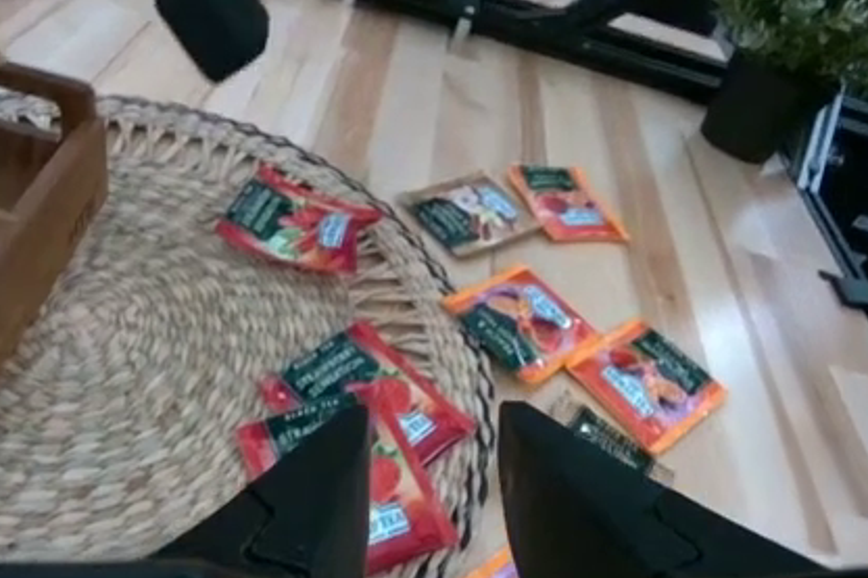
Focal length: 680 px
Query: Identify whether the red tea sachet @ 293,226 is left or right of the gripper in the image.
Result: Confirmed: left.
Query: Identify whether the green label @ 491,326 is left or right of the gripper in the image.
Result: Confirmed: right.
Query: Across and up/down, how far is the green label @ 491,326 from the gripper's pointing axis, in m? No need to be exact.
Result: Move 0.05 metres right and 0.07 metres down.
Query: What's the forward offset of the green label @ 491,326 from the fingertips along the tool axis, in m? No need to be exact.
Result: About 0.24 metres.
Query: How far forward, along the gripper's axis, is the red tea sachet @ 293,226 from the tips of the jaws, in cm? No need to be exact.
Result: 26 centimetres along the approach axis.
